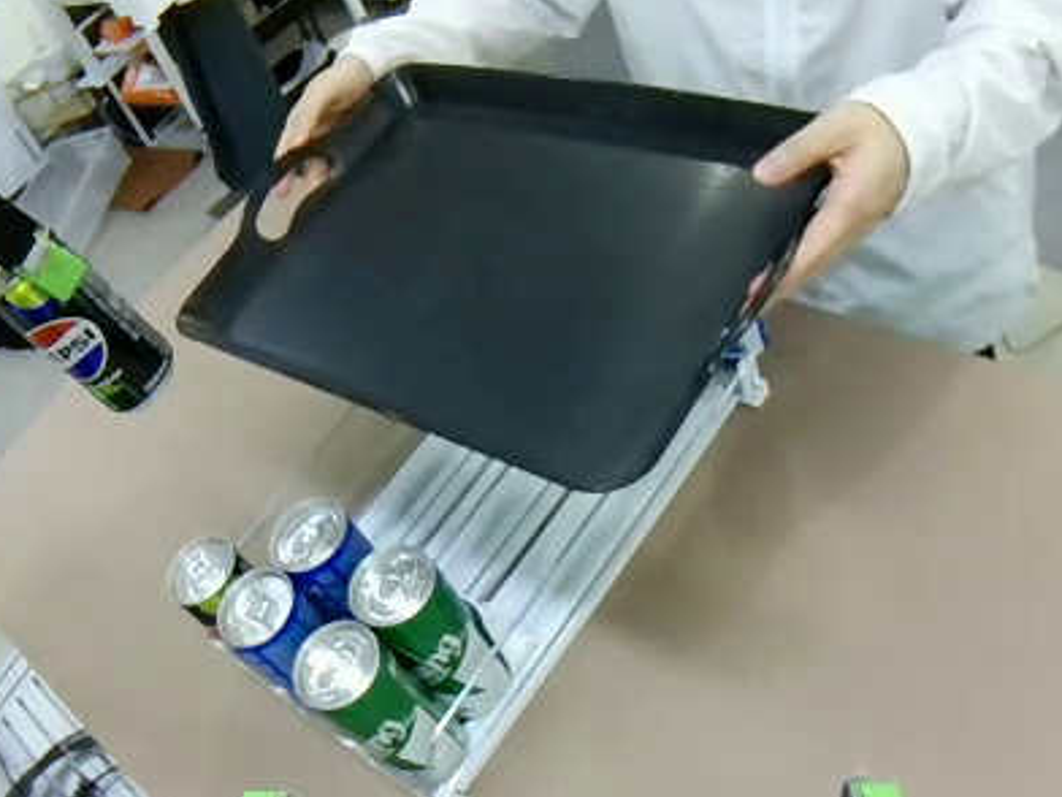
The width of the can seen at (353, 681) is 4.7 cm.
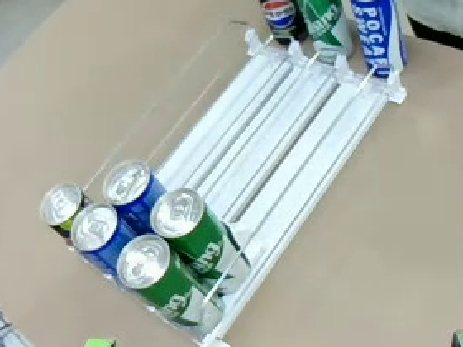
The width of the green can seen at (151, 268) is 4.5 cm.
